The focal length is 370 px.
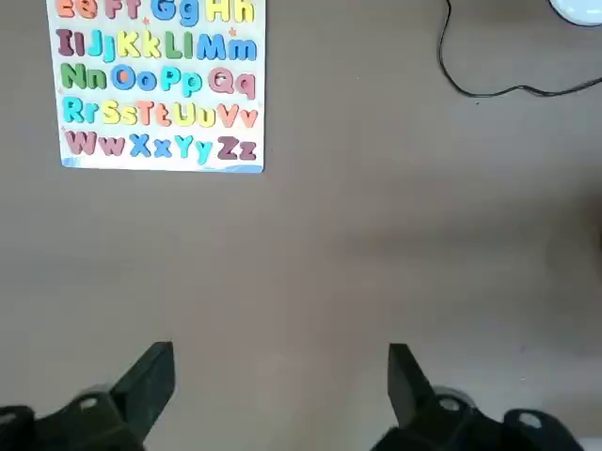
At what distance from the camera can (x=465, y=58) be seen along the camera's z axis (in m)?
0.497

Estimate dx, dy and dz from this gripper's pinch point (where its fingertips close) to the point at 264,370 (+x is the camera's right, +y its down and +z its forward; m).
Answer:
(-0.055, 0.183, 0.452)

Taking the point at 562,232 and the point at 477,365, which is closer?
the point at 562,232

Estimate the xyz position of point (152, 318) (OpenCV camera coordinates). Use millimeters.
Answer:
(-243, 142, 590)

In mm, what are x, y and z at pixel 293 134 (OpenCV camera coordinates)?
(-14, -138, 524)

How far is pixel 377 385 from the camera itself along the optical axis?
61.0 cm

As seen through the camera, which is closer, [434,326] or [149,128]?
[149,128]

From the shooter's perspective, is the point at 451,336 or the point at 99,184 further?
the point at 451,336

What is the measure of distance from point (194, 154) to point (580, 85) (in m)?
0.551

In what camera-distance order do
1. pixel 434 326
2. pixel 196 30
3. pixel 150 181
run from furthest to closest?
pixel 434 326 > pixel 150 181 > pixel 196 30

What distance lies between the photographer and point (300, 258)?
564 millimetres

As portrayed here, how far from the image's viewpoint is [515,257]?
1.829ft

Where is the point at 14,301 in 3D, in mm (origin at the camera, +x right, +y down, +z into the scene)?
(-469, 115, 588)

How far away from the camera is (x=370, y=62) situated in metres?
0.501

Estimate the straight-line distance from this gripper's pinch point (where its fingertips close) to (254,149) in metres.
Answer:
0.409

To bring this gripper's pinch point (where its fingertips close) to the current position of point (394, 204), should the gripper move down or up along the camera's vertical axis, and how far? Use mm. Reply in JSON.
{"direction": "up", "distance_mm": 90}

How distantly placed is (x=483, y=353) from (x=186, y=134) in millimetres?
579

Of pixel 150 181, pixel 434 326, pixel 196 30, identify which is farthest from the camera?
pixel 434 326

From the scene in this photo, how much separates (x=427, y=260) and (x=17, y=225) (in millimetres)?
636

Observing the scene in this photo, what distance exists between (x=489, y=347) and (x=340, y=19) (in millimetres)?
549

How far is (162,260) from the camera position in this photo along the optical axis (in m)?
0.568

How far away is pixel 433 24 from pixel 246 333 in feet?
1.737

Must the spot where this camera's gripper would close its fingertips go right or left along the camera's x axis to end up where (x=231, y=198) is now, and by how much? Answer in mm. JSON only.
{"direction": "left", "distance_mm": 97}

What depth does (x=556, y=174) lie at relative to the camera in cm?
52.9

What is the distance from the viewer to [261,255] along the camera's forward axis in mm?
564

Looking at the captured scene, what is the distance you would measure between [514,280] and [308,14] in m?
0.498

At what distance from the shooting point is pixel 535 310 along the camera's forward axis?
57.6 centimetres
